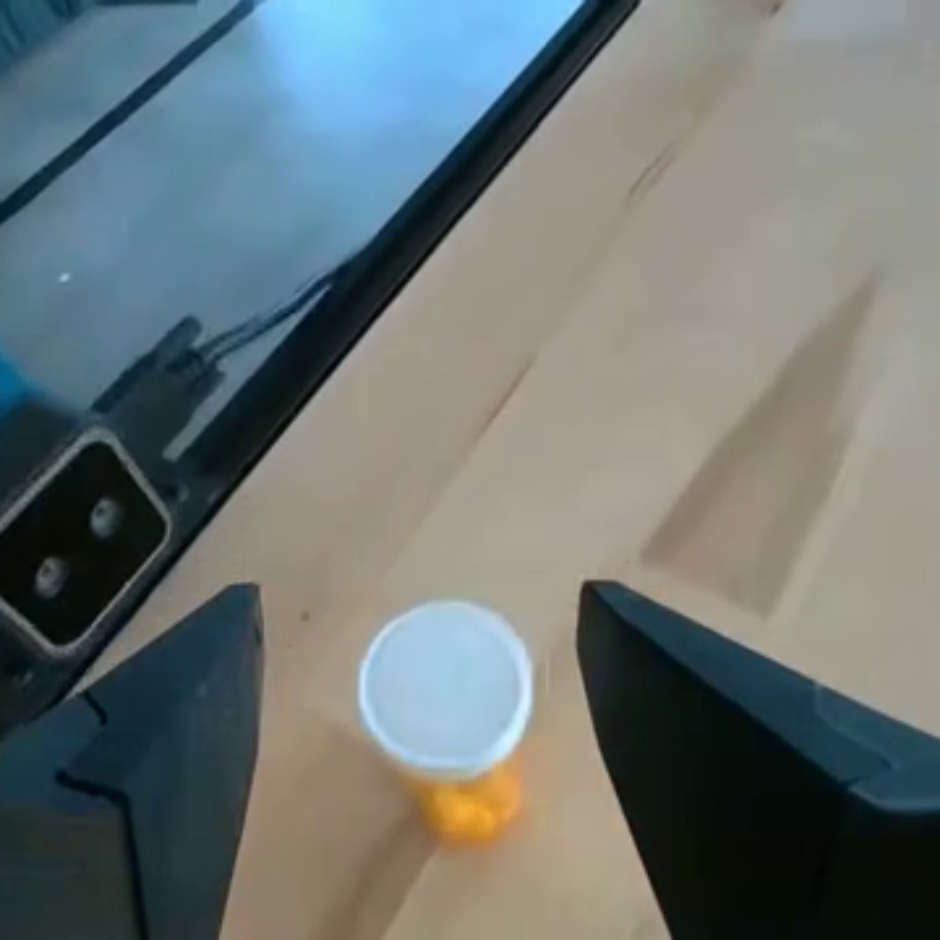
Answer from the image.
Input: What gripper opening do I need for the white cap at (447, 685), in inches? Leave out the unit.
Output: 1.0
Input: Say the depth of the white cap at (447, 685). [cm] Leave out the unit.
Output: 13.0
